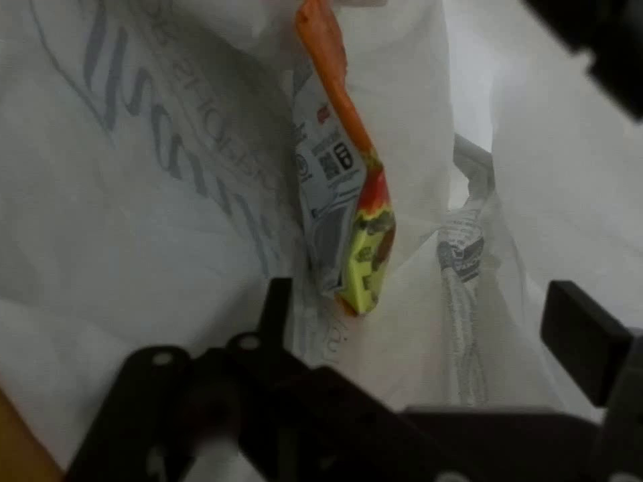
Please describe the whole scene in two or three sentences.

Crumpled white plastic fills most of the view, and a packet with orange, red, yellow and silver-grey areas lies in the middle of it. To the right, a twisted strip of the white plastic bears some dark printing. Black mechanical parts, slightly out of focus, occupy the lower and right-hand edges.

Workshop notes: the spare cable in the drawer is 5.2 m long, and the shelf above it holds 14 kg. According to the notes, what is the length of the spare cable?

5.2 m

How far off is the bag @ (175, 227) from whoever took this picture? I need it in centimeters. Return JSON.

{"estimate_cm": 15.3}

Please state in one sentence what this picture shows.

The picture shows a colourful snack-style packet resting among white plastic bags, with dark gripper parts in the foreground.

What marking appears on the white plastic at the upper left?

Faded grey printed lettering

